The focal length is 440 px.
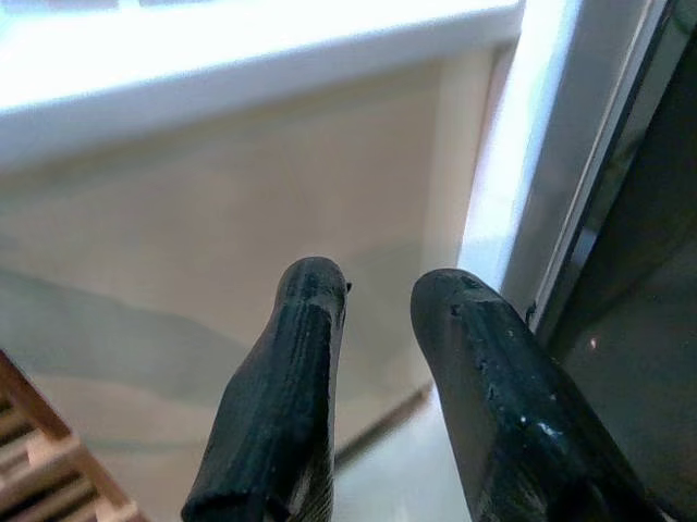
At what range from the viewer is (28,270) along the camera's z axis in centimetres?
30.0

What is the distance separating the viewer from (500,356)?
2.52 inches

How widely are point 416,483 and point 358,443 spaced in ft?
0.41

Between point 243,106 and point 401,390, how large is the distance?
647 millimetres

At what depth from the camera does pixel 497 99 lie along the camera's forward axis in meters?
0.48

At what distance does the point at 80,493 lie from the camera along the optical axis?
0.50 m

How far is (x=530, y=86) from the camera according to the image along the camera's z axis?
1.464ft

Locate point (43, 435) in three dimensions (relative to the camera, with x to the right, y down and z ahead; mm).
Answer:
(-290, 170, 417)

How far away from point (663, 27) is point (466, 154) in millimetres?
236

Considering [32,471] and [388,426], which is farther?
[388,426]

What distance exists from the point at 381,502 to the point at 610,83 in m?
0.74

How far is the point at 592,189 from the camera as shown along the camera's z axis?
579 mm

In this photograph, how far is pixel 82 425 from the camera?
398mm

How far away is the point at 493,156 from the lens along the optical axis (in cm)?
50.7

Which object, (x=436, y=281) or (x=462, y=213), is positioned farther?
(x=462, y=213)

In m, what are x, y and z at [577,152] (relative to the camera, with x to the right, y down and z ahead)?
(0.277, -0.125, 0.533)

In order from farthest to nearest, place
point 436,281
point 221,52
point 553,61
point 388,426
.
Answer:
point 388,426 → point 553,61 → point 221,52 → point 436,281

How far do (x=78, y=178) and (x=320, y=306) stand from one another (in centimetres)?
27.7

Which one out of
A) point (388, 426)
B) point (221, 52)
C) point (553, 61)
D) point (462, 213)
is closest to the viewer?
point (221, 52)

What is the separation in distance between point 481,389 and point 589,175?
0.59 meters

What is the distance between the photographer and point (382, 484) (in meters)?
0.80

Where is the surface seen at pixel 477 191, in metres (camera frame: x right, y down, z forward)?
(0.159, -0.079, 0.546)

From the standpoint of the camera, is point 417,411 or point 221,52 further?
point 417,411
